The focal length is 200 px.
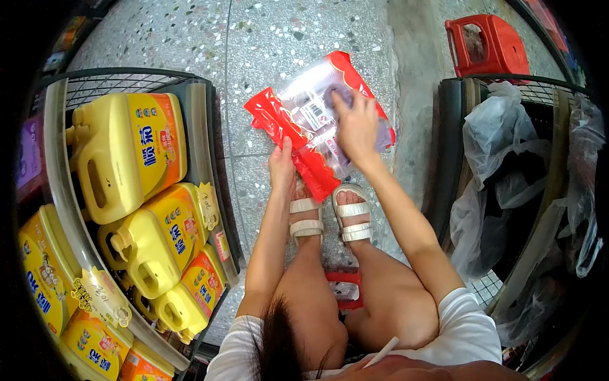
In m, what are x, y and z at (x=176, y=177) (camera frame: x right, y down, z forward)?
(-0.303, -0.035, 0.352)

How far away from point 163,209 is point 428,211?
0.761m

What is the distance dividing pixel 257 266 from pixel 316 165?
246 millimetres

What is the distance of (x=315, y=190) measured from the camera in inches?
18.61

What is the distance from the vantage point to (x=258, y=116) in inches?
15.47

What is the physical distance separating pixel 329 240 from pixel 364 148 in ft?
1.367

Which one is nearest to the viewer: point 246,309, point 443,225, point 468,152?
point 246,309

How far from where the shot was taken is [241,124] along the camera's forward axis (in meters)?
0.512

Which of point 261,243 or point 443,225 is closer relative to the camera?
point 261,243

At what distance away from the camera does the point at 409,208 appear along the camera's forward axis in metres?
0.323

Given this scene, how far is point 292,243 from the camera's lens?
675 millimetres

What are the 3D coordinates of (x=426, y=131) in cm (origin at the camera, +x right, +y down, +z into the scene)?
(35.6, -19.6, 51.7)

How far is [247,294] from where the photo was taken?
0.315 metres

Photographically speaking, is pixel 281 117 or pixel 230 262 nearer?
pixel 281 117

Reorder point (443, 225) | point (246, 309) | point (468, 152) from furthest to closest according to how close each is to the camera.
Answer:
point (443, 225) → point (468, 152) → point (246, 309)

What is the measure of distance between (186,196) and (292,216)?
1.006 ft

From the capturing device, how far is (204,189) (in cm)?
42.4

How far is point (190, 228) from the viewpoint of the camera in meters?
0.375

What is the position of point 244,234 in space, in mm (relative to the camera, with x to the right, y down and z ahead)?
(-244, 144, 647)

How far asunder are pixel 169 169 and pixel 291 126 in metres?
0.279

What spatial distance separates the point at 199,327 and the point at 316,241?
41.2 centimetres

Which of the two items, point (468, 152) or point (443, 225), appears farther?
point (443, 225)

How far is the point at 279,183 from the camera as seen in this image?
1.280ft
